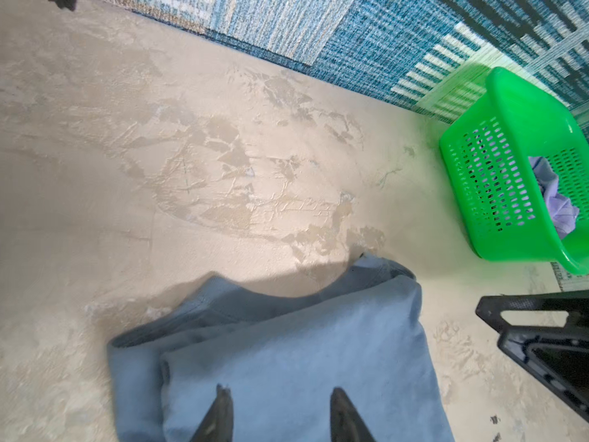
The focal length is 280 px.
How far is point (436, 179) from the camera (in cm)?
40.6
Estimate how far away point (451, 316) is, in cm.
33.5
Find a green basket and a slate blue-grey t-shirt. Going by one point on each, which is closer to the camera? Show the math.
Green basket: pixel (544, 132), depth ≈ 53.6 cm
Slate blue-grey t-shirt: pixel (278, 348), depth ≈ 17.2 cm
Comparison: 17.2 < 53.6
Answer: slate blue-grey t-shirt
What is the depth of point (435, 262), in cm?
34.8
